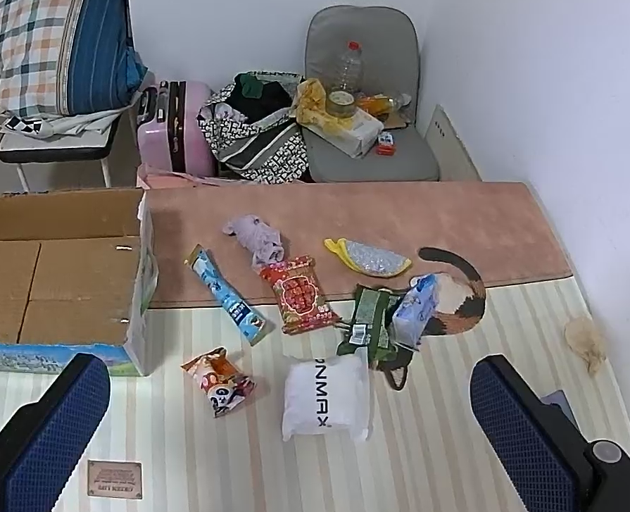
**Question:** how far the red packet at (298, 294) from the empty open cardboard box at (47, 280)
**Answer:** 15.3 inches

**Question:** Looking at this photo, what's the depth of the red packet at (298, 294)?
**Answer:** 24.1 inches

**Question:** Estimate the camera's range to the yellow pouch at (367, 256).
**Answer:** 26.0 inches

**Question:** Which lies at the greater depth: the orange snack bag at (219, 380) or the empty open cardboard box at (47, 280)?
**Answer:** the empty open cardboard box

**Question:** Judging from the image, how far is the lilac cloth at (256, 238) from the yellow pouch at (367, 256)?
**Answer:** 6.7 inches

**Question:** Need to know the nearer one: the lilac cloth at (256, 238) or the white pouch at (326, 400).
**Answer:** the white pouch

**Question:** which is nearer, the blue stick pack at (227, 294) or the pink suitcase at (174, 129)
**Answer:** the blue stick pack

**Question:** what depth is the spot at (430, 195) at
**Answer:** 31.6 inches

